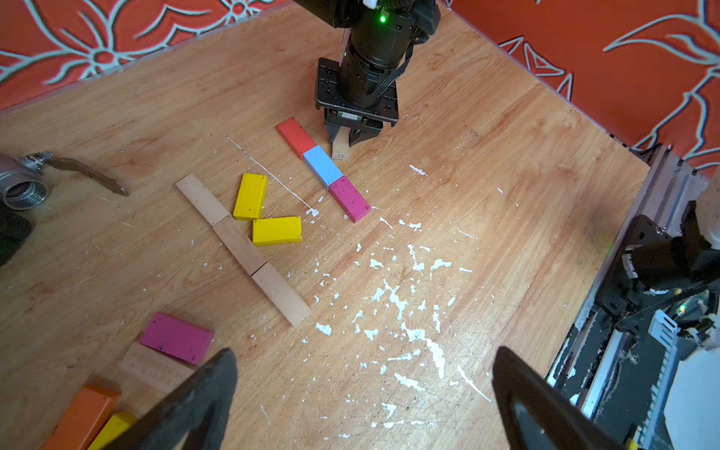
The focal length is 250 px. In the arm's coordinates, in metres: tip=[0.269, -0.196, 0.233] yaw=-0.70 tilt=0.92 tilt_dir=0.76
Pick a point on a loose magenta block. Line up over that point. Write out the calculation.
Loose magenta block: at (176, 337)
Where the gripper would land: (337, 350)
Gap right in the picture: about -0.166 m
Gap up in the picture: about 0.012 m
Picture right, in the arm's axes = (cos(yaw), sin(yaw)) = (cos(-0.70), sin(-0.70)) = (0.765, -0.644)
Picture up, in the arm's axes = (-sin(yaw), cos(yaw)) = (0.644, 0.765)
Move = gap right * picture right + gap up * picture up = -0.166 * (0.765, -0.644) + 0.012 * (0.644, 0.765) = (-0.119, 0.116) m
New position = tip + move = (0.269, -0.196) + (-0.119, 0.116) = (0.150, -0.080) m
Length of the move = sqrt((-0.119)^2 + 0.116^2) = 0.166 m
Lined up before moving (within 0.02 m)? 0.166 >= 0.02, so no
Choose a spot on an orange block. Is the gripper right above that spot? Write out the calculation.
Orange block: at (84, 414)
Where the gripper would land: (337, 350)
Gap right in the picture: about -0.225 m
Gap up in the picture: about -0.047 m
Picture right, in the arm's axes = (cos(yaw), sin(yaw)) = (cos(-0.70), sin(-0.70)) = (0.765, -0.644)
Picture up, in the arm's axes = (-sin(yaw), cos(yaw)) = (0.644, 0.765)
Move = gap right * picture right + gap up * picture up = -0.225 * (0.765, -0.644) + (-0.047) * (0.644, 0.765) = (-0.202, 0.109) m
New position = tip + move = (0.269, -0.196) + (-0.202, 0.109) = (0.067, -0.087) m
Length of the move = sqrt((-0.202)^2 + 0.109^2) = 0.230 m
Lined up (within 0.02 m)? 0.230 >= 0.02, so no
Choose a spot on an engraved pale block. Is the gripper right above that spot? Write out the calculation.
Engraved pale block: at (151, 368)
Where the gripper would land: (337, 350)
Gap right in the picture: about -0.181 m
Gap up in the picture: about -0.014 m
Picture right, in the arm's axes = (cos(yaw), sin(yaw)) = (cos(-0.70), sin(-0.70)) = (0.765, -0.644)
Picture up, in the arm's axes = (-sin(yaw), cos(yaw)) = (0.644, 0.765)
Move = gap right * picture right + gap up * picture up = -0.181 * (0.765, -0.644) + (-0.014) * (0.644, 0.765) = (-0.147, 0.106) m
New position = tip + move = (0.269, -0.196) + (-0.147, 0.106) = (0.122, -0.090) m
Length of the move = sqrt((-0.147)^2 + 0.106^2) = 0.181 m
Lined up (within 0.02 m)? 0.181 >= 0.02, so no
